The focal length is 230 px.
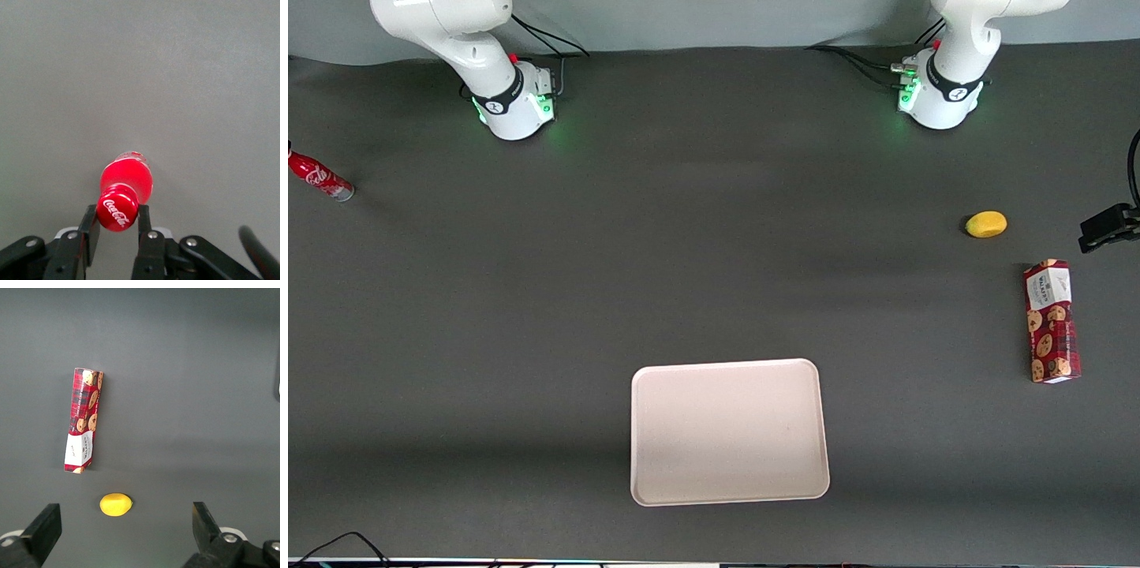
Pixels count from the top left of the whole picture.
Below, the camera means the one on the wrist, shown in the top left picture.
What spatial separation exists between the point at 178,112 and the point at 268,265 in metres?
0.217

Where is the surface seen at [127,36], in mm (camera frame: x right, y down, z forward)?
(-17, -147, 317)

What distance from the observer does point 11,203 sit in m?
0.337

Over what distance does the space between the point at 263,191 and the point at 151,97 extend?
0.213 meters

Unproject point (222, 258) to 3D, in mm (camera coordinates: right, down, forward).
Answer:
(33, 48, 91)

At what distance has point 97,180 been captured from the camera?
0.333m

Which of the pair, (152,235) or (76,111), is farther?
(76,111)

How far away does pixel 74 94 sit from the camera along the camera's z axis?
0.324 metres

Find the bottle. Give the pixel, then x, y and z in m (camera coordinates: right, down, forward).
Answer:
(128,178), at (-0.008, 0.028, 0.161)

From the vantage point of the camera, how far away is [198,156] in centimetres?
33.1

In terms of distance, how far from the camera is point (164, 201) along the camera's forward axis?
0.335 metres

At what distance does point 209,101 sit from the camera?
0.325m

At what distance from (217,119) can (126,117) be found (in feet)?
0.428

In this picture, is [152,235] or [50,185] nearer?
[152,235]

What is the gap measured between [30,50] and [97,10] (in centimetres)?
11.2

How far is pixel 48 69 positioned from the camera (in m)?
0.321

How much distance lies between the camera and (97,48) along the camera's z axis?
31.8 cm
